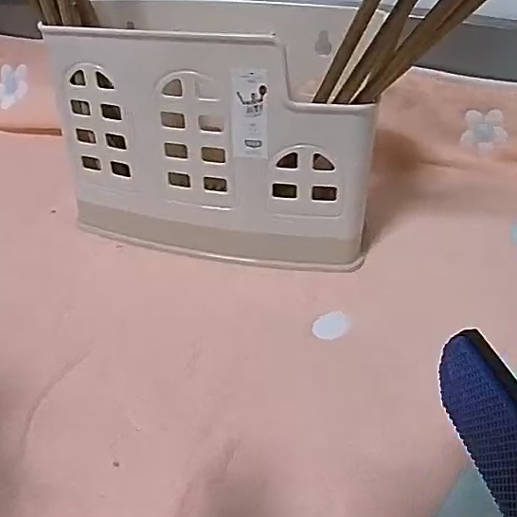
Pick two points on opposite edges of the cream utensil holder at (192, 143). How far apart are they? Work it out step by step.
True size ≈ 15.5 cm
Edges: (199, 254), (213, 0)
Apparent size = √((213 − 199)² + (254 − 0)²) = 254 px
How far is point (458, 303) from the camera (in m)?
0.30
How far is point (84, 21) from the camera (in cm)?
34.7
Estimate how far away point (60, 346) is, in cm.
29.7
